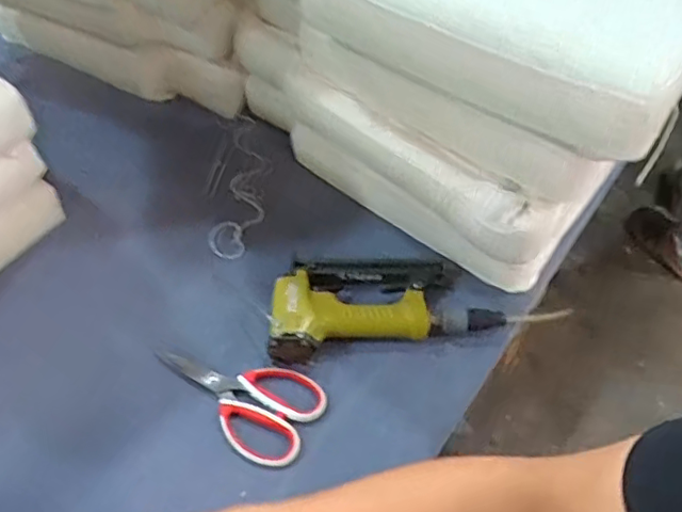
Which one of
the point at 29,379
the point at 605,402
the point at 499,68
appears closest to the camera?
the point at 499,68

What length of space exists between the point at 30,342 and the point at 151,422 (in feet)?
0.615

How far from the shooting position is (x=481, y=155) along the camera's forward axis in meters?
0.605

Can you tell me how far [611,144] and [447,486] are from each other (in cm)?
28.7

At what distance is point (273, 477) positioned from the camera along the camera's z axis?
58.9 cm

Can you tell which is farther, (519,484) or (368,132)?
(368,132)

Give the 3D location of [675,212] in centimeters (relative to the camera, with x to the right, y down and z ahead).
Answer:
(94.3, -12.2, 175.6)

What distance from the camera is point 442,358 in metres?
0.667

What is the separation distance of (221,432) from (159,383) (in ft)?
0.295

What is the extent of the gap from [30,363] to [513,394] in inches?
42.00

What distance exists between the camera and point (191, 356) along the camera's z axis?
2.204ft

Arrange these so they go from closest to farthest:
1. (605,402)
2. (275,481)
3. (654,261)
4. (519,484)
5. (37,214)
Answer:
(519,484), (275,481), (37,214), (605,402), (654,261)

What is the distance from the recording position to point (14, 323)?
0.713m

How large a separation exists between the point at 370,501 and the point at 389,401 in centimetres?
25.8

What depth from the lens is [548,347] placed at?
145.8 cm

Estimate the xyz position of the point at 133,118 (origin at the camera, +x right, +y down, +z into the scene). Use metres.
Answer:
(-0.316, -0.209, 0.948)

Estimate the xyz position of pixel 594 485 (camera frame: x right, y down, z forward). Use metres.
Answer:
(0.141, 0.128, 0.346)

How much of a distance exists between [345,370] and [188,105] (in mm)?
502

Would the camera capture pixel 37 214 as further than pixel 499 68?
Yes

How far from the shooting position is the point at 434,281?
2.344 ft

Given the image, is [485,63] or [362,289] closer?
[485,63]

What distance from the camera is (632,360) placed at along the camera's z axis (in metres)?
1.467

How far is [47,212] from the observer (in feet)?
2.555
